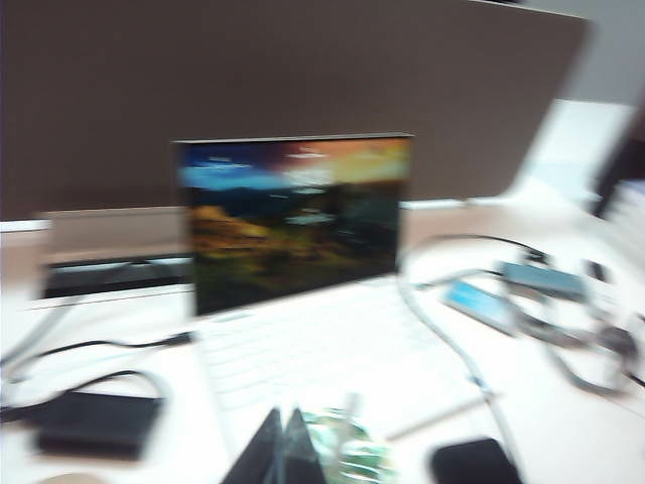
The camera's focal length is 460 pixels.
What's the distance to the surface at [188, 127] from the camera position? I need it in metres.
0.598
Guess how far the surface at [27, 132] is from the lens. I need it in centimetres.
53.4
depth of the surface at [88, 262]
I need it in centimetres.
58.4
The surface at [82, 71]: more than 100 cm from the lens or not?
no
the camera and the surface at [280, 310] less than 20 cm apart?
no
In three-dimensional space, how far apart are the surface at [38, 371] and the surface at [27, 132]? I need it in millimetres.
277
